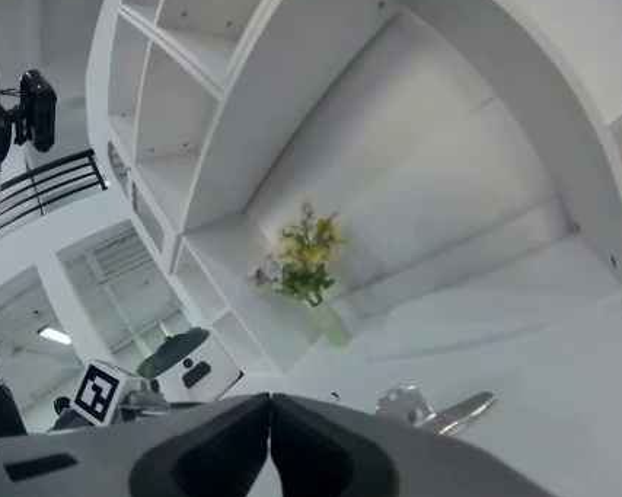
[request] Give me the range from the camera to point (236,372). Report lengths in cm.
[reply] 107.0 centimeters
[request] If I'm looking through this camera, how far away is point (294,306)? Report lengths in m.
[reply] 0.696 meters
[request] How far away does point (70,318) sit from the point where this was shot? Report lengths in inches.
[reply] 41.2 inches
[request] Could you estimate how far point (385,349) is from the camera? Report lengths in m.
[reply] 0.381 meters
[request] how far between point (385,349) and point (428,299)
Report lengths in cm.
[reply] 16.1 centimeters
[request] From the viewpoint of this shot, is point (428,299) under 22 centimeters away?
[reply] no
